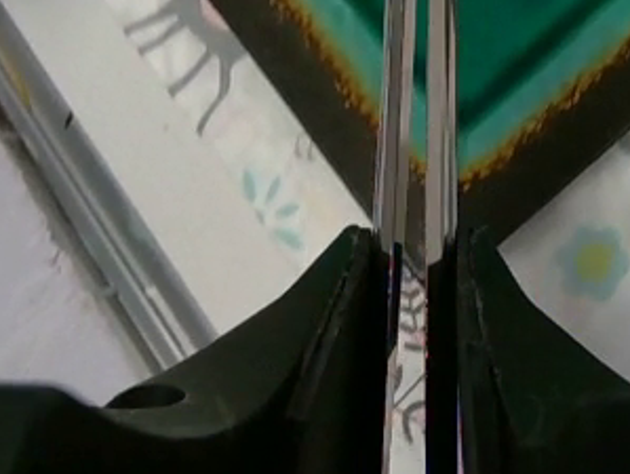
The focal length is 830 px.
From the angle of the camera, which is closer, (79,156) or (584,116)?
(584,116)

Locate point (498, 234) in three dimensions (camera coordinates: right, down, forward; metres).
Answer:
(0.063, -0.001, 0.278)

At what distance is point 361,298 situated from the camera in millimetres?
123

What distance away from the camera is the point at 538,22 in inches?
10.92

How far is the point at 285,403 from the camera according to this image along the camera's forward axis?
7.9 cm

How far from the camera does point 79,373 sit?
1.340ft

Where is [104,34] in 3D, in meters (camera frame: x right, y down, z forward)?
(-0.095, -0.093, 0.389)

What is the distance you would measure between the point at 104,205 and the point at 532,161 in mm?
210

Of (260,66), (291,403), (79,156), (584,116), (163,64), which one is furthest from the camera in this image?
(79,156)

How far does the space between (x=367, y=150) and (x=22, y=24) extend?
20.6 cm

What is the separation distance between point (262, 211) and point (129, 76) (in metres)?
0.092

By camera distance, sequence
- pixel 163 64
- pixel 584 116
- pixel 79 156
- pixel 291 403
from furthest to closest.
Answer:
1. pixel 79 156
2. pixel 163 64
3. pixel 584 116
4. pixel 291 403

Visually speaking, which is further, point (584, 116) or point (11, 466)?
point (584, 116)

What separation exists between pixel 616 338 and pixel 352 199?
0.375 ft

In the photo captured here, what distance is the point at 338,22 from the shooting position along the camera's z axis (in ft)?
1.026

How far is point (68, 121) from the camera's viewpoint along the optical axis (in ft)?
1.327

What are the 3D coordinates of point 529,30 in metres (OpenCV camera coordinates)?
(0.075, -0.073, 0.279)

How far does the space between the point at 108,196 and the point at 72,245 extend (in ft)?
0.098

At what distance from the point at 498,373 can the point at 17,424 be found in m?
0.052

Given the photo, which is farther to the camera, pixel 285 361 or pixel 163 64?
pixel 163 64

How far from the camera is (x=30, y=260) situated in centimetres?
41.8

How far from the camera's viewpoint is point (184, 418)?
0.070 m

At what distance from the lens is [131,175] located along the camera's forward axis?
388 mm
